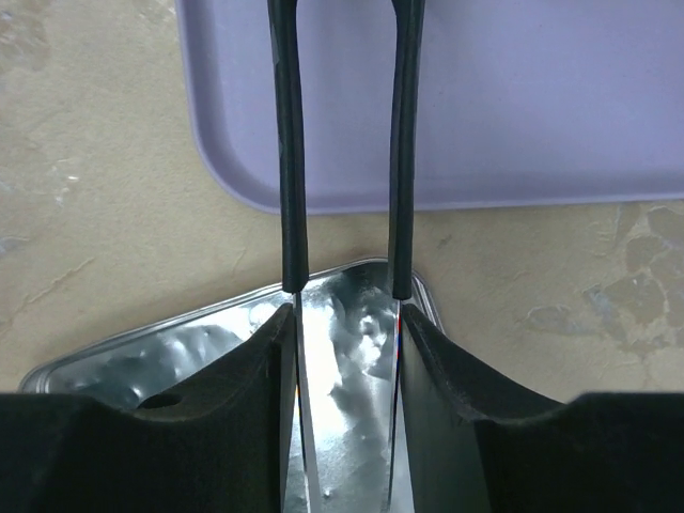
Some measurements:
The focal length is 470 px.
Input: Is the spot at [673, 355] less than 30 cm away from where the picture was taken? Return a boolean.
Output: true
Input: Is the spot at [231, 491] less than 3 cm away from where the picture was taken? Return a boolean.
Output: false
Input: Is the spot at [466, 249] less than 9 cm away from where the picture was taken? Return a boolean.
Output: false
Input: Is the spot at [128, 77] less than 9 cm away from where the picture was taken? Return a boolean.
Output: false
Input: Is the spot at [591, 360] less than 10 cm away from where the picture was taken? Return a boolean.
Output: false
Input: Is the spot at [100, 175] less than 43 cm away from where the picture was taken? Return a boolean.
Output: true
